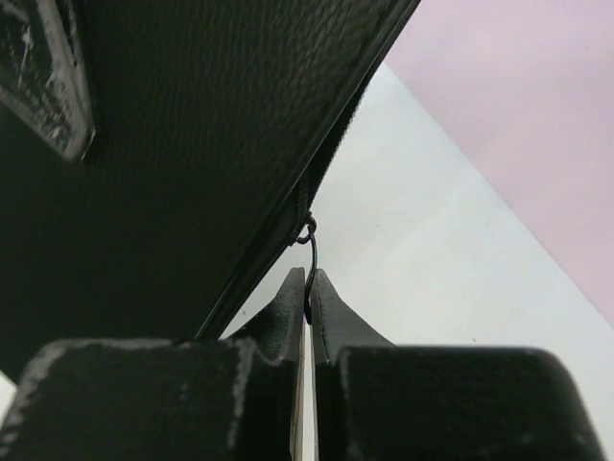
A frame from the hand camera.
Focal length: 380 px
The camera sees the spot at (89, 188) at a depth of 11.8 centimeters.
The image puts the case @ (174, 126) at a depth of 10.6 centimeters.
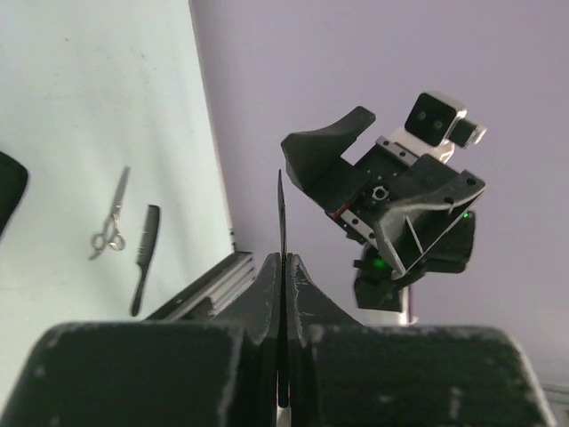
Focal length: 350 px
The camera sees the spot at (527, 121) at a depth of 65.3 centimeters.
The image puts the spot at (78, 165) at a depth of 52.1 centimeters.
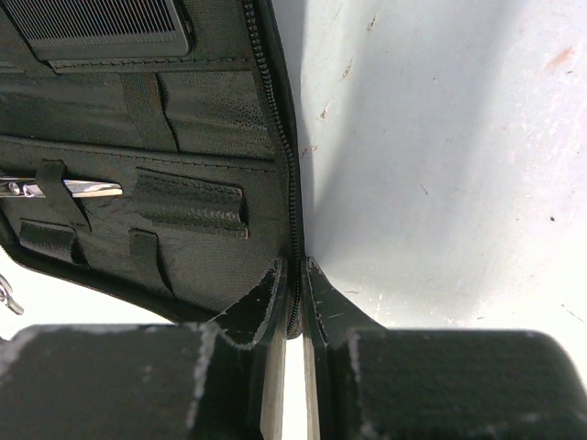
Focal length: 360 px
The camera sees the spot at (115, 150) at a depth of 16.1 centimeters.
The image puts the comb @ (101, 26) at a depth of 12.1 centimeters.
